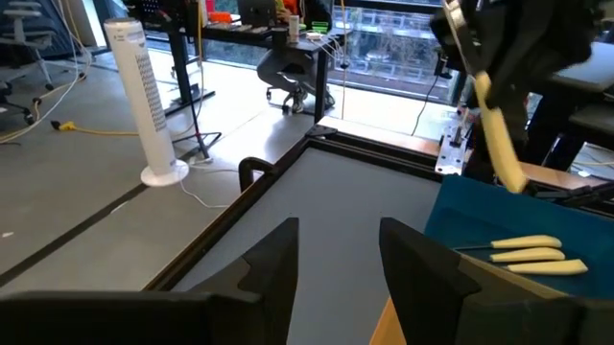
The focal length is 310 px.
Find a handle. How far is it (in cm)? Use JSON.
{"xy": [535, 254], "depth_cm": 45.7}
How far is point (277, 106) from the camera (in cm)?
293.0
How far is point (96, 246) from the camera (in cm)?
150.7
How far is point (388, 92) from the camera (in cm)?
321.6
